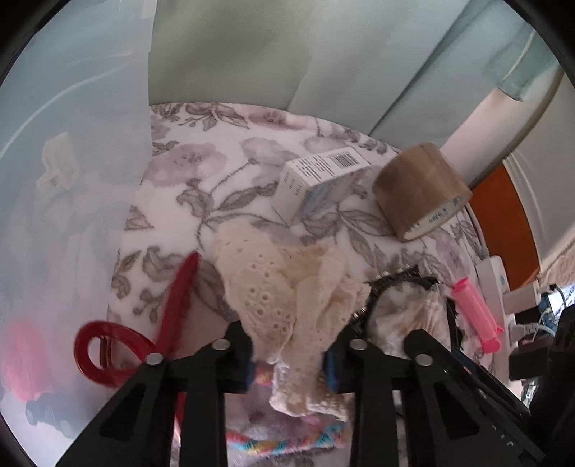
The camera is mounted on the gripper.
> Is the camera more than 300 millimetres away from the spot at pixel [297, 172]?
Nope
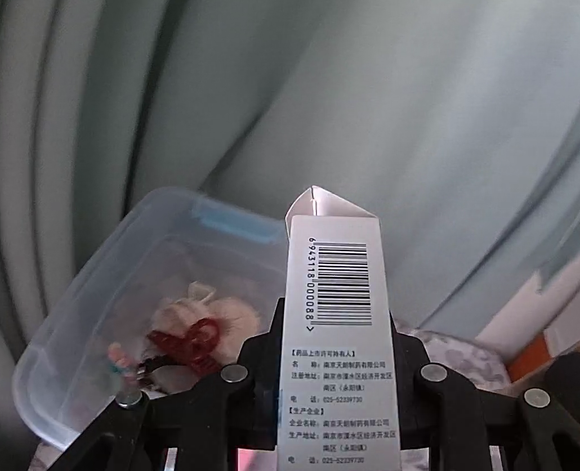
> Is the camera more than 310 millimetres away from the spot at pixel [234, 178]?
Yep
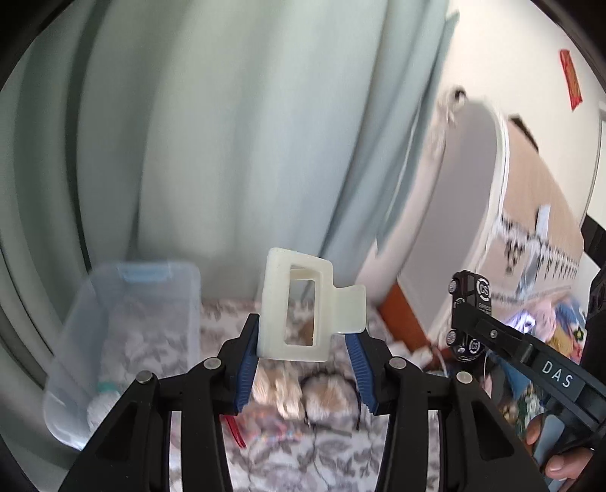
> Is the camera more than 100 millimetres away from the spot at pixel [272, 155]?
Yep
